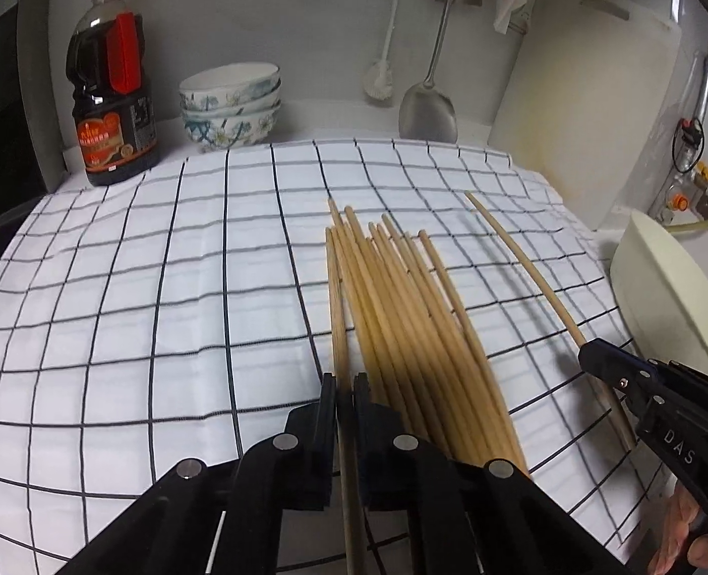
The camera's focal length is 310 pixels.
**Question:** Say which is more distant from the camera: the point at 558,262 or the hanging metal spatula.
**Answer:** the hanging metal spatula

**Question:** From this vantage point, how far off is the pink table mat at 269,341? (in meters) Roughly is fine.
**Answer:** No pink table mat in view, so I can't say.

